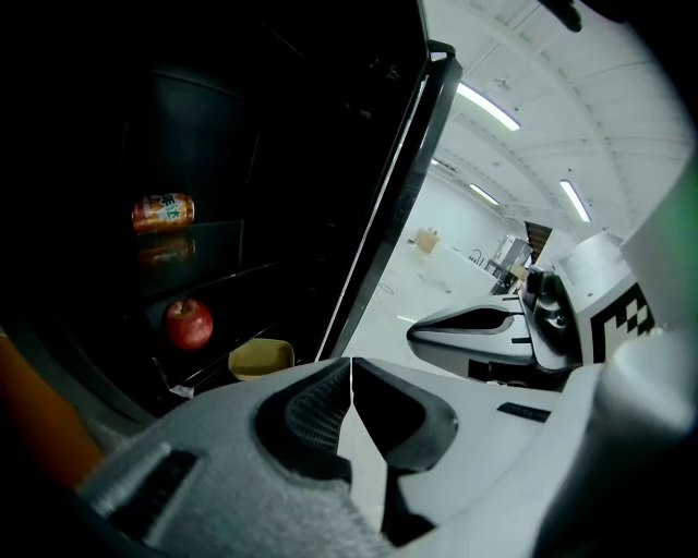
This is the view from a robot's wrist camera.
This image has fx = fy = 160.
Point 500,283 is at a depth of 4089 millimetres.
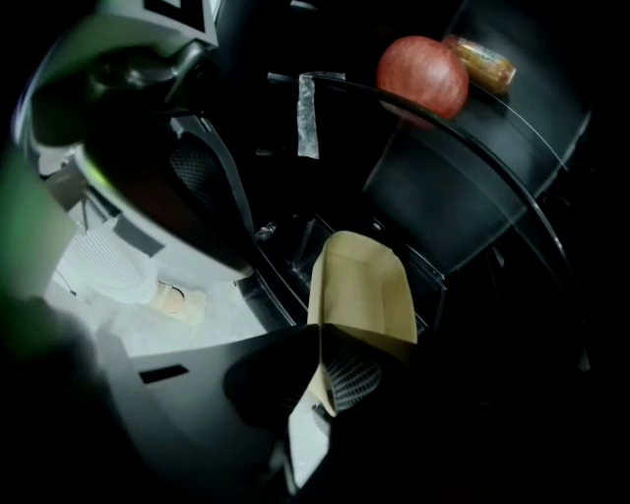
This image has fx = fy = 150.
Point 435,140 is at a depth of 182 millimetres.
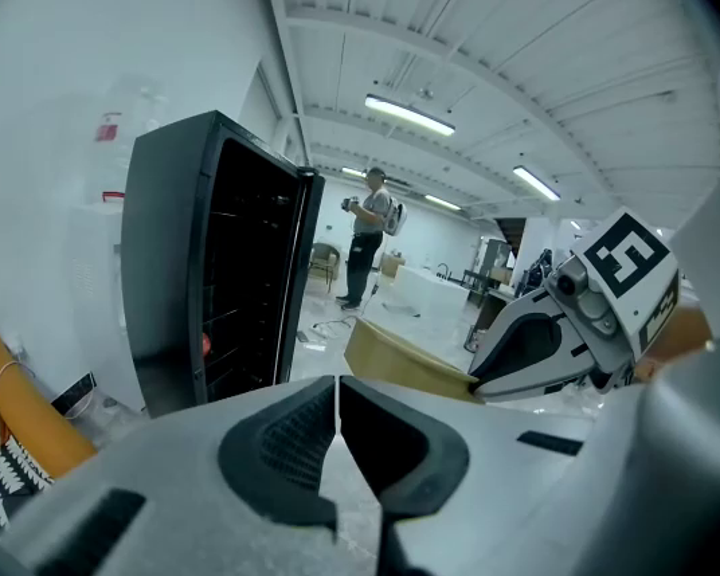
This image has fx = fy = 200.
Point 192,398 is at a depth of 328 millimetres.
